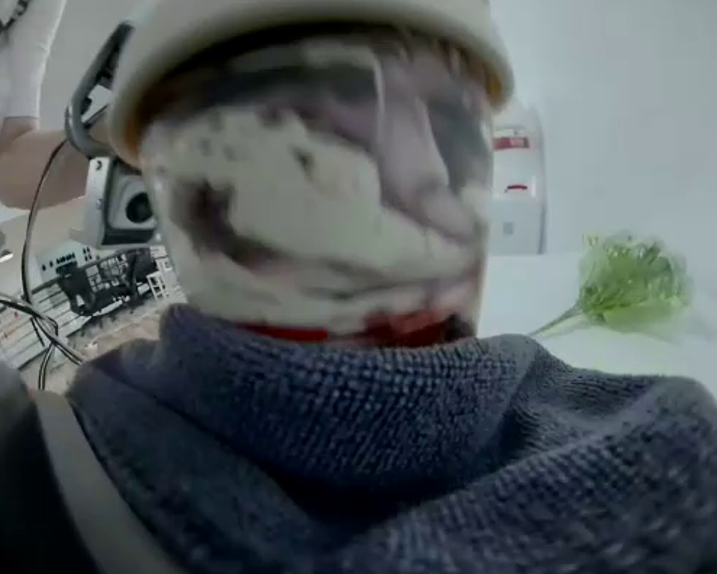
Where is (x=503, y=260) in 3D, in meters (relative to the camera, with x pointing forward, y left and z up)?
(0.370, -0.277, 0.048)

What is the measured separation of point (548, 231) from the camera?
2.422ft

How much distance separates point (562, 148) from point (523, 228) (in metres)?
0.376

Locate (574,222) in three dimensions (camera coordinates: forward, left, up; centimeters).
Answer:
(54.7, -75.0, 21.3)

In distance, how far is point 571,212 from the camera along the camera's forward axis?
0.554m

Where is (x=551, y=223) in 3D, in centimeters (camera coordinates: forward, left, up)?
(70.8, -80.6, 25.4)

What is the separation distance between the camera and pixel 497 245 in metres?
0.872

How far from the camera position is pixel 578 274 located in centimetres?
26.2

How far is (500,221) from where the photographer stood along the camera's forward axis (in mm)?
830

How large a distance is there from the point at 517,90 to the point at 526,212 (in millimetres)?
669

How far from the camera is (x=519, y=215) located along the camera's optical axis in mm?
794

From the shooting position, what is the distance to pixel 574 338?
166 mm

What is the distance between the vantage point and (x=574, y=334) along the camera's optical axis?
0.560ft

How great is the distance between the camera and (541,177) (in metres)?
0.715
